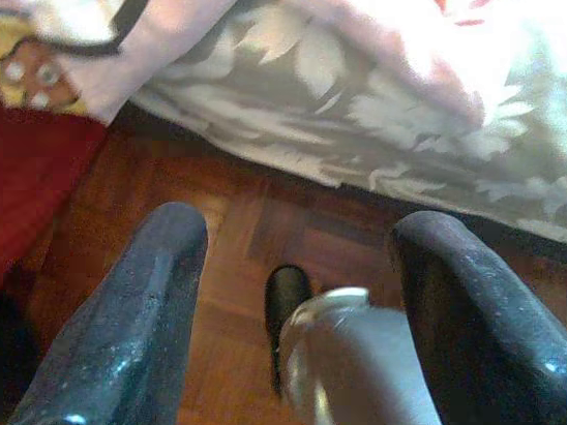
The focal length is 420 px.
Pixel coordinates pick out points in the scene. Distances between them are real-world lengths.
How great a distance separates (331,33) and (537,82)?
124 mm

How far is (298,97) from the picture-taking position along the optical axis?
11.45 inches

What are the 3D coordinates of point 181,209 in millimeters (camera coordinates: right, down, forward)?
(-24, -1, 96)

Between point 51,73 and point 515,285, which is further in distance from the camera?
point 51,73

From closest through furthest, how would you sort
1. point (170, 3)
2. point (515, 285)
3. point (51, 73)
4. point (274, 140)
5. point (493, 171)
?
point (515, 285) < point (170, 3) < point (51, 73) < point (493, 171) < point (274, 140)

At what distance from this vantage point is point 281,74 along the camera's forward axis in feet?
0.884

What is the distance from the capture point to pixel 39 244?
0.622 m

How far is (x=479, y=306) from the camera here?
66 mm

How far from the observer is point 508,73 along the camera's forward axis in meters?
0.242

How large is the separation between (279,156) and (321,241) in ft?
0.835

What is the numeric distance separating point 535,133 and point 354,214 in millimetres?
390

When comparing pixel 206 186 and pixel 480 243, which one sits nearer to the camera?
pixel 480 243

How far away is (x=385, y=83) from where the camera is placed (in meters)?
0.244

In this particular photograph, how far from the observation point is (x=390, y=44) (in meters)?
0.217

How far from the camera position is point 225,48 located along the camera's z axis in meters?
0.260

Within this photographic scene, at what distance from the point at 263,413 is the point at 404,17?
591 millimetres

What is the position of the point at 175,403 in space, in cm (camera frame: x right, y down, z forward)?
(-1.9, 3.4, 7.4)
